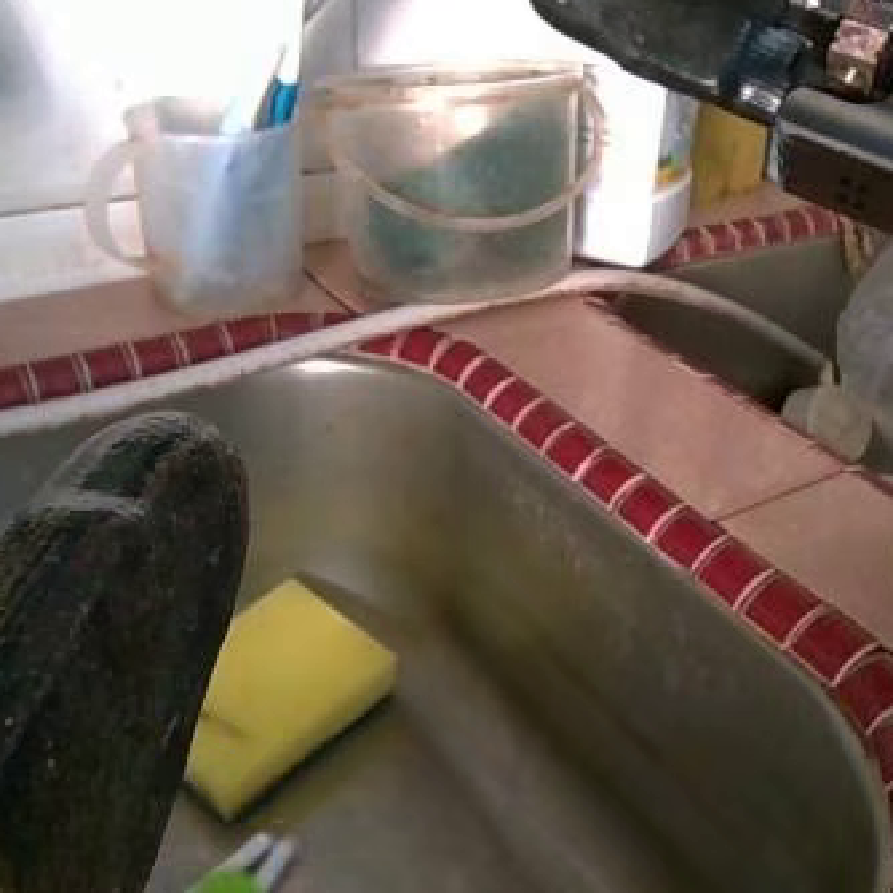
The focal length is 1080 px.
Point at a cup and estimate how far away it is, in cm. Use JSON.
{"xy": [220, 193], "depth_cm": 42.8}
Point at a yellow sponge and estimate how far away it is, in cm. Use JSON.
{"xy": [298, 669], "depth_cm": 45.2}
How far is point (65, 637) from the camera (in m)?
0.065
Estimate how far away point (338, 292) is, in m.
0.469
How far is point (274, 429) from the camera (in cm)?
44.7
